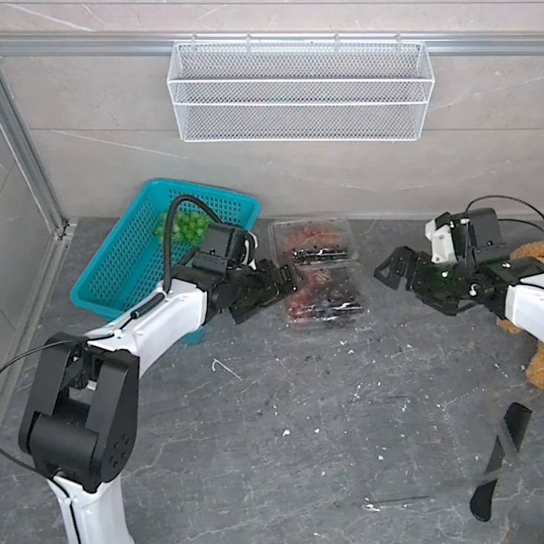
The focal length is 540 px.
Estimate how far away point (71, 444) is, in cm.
50.5
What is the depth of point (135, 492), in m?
0.85
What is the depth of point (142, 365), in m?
0.52
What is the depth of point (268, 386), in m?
0.97
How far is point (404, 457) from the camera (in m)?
0.89
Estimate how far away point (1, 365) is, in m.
1.05
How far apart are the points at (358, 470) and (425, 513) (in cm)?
11.9
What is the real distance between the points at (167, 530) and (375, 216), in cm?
77.6
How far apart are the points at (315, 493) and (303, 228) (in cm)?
52.6
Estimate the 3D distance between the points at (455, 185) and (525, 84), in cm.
25.1
